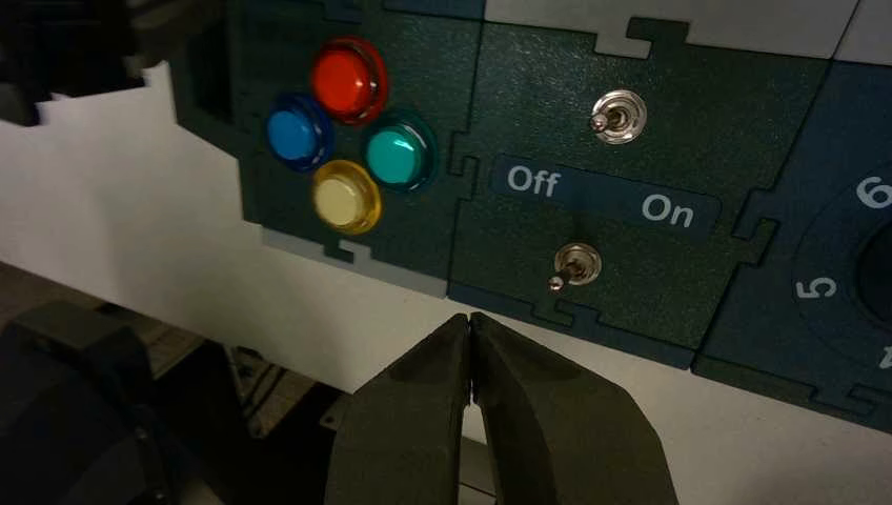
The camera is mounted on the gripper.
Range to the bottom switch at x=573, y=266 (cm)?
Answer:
16.7 centimetres
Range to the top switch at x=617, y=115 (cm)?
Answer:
14.4 centimetres
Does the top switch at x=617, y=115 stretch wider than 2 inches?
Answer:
No
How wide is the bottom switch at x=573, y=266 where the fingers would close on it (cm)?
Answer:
1.8 centimetres
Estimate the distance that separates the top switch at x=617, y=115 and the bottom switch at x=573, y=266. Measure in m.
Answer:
0.055 metres
